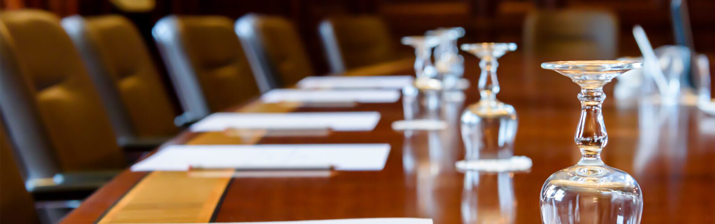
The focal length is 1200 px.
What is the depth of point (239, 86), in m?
2.697
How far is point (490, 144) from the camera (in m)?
1.281
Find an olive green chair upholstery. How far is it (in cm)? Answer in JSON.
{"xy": [125, 78], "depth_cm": 223.8}
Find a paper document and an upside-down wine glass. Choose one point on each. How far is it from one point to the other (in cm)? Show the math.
Paper document: pixel (269, 157), depth ≈ 138.7 cm
Upside-down wine glass: pixel (488, 110), depth ≈ 128.4 cm
Gap across the image ≈ 24.8 cm
Depth gap = 138.7 - 128.4 = 10.3 cm
Distance = sqrt(gap across the image^2 + depth gap^2) = sqrt(24.8^2 + 10.3^2) = 26.9 cm
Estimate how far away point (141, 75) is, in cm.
231.8
